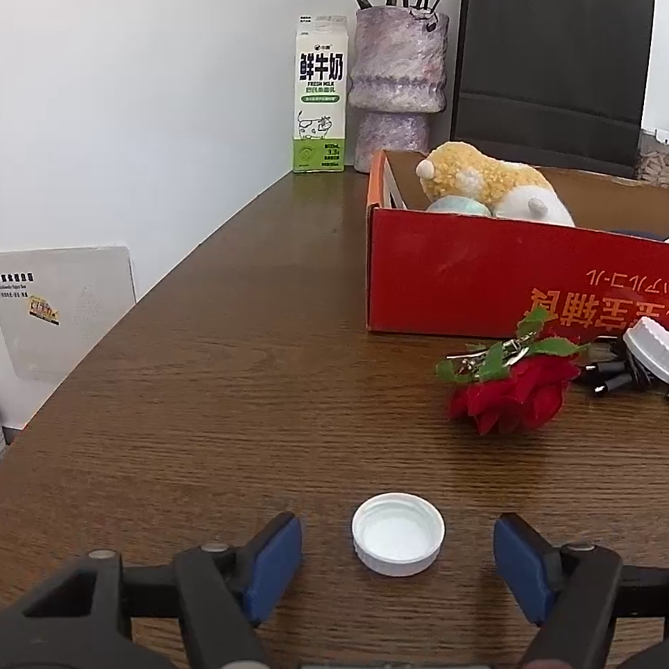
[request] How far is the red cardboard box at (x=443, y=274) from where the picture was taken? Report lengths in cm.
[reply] The z-distance from the camera to the red cardboard box at (x=443, y=274) is 26.1 centimeters.
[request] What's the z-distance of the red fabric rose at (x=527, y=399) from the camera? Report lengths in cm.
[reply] The red fabric rose at (x=527, y=399) is at a depth of 19.1 centimeters.
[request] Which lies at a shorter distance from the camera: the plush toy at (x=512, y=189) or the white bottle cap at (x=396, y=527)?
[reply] Of the plush toy at (x=512, y=189) and the white bottle cap at (x=396, y=527), nearest the camera position is the white bottle cap.
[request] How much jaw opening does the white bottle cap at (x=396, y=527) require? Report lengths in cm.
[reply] The span of the white bottle cap at (x=396, y=527) from edge to edge is 2.9 centimeters.
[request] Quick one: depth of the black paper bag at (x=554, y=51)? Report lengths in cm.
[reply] The black paper bag at (x=554, y=51) sits 54.3 centimeters from the camera.
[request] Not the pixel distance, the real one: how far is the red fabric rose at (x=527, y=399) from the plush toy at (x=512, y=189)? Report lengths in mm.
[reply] The plush toy at (x=512, y=189) lies at a distance from the red fabric rose at (x=527, y=399) of about 205 millimeters.
